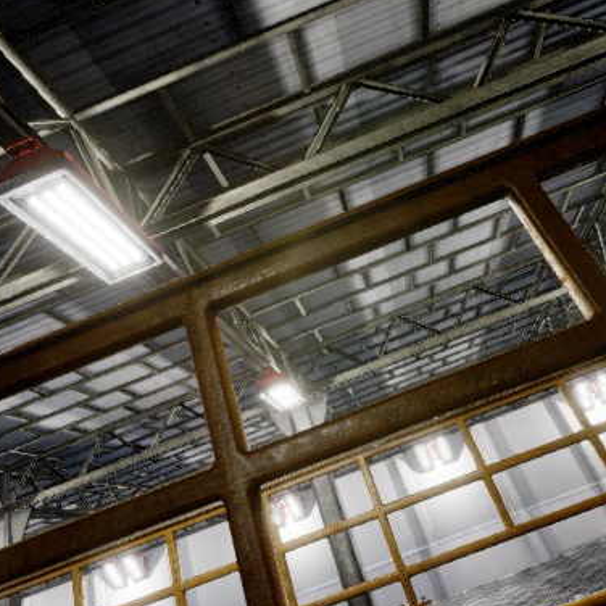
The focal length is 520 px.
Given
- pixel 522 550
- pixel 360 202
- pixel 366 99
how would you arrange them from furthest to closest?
1. pixel 522 550
2. pixel 360 202
3. pixel 366 99

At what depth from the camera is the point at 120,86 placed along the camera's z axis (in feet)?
16.1

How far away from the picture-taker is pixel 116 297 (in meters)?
8.22

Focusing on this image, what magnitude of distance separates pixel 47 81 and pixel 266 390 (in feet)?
21.4

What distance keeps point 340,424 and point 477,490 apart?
25887 mm

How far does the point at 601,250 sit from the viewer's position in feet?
37.8

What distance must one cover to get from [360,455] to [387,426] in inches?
158

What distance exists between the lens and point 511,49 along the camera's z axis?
20.1 ft

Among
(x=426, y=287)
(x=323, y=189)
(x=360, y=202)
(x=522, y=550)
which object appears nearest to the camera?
(x=323, y=189)

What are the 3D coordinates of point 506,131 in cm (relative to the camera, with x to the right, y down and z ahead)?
(308, -261, 758)

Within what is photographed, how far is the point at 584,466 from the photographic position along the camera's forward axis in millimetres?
23971

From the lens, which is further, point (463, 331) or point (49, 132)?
point (463, 331)

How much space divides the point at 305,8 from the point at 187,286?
4335mm

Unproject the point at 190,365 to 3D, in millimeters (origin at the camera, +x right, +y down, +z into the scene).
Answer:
(-2462, 1311, 11511)

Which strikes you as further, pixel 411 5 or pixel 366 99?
pixel 366 99

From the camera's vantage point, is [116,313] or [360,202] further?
[360,202]

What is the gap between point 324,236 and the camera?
4.91ft

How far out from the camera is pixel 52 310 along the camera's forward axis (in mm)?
7953

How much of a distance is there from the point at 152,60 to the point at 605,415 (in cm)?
2607

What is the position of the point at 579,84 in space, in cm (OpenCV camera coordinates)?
(394, -312, 710)

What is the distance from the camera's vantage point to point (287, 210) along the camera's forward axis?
24.5 ft

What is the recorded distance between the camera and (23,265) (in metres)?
6.84

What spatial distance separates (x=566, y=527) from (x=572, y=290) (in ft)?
86.0
